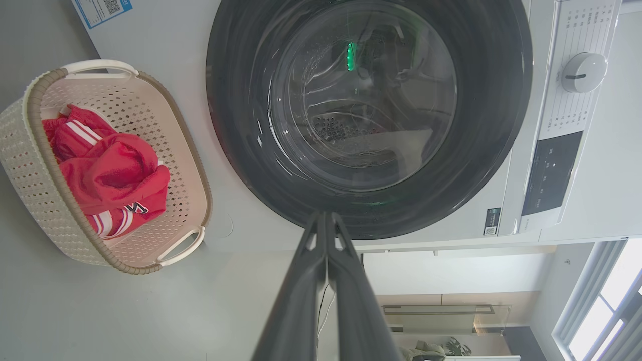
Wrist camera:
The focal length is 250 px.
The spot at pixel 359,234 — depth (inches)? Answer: Its depth is about 17.1 in.
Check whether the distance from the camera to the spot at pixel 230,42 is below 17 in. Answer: Yes.
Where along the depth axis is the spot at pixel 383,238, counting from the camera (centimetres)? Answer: Somewhere near 44.5 cm.
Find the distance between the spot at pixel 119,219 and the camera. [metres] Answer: That's 0.266 m.
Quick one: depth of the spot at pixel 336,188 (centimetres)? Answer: I'd say 44.3 cm.
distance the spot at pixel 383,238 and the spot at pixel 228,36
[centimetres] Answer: Straight line: 39.3 cm.
